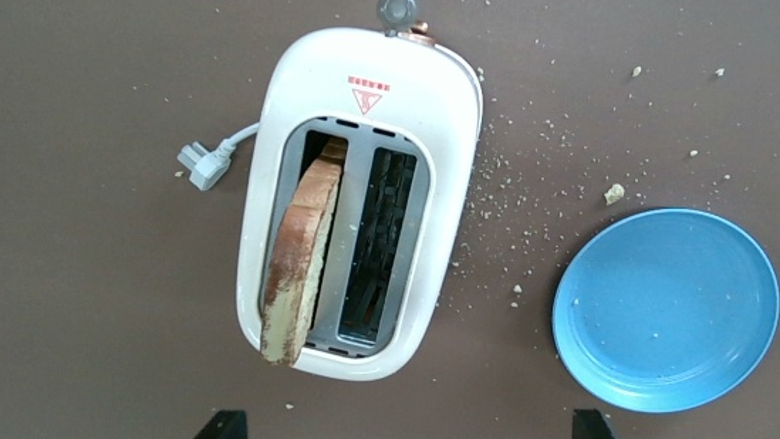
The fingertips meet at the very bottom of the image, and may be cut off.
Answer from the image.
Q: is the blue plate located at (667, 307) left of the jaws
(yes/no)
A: No
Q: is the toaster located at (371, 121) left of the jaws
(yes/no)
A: Yes
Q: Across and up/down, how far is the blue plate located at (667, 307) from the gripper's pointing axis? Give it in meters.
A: You'd move 0.211 meters to the right and 0.053 meters down.
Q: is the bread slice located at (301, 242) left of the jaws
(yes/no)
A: Yes
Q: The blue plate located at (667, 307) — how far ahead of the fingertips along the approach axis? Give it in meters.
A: That'd be 0.334 meters.
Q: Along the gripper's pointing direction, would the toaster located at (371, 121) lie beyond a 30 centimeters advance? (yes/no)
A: No
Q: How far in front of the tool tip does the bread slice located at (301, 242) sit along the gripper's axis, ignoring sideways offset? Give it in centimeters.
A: The bread slice located at (301, 242): 10.6 centimeters.
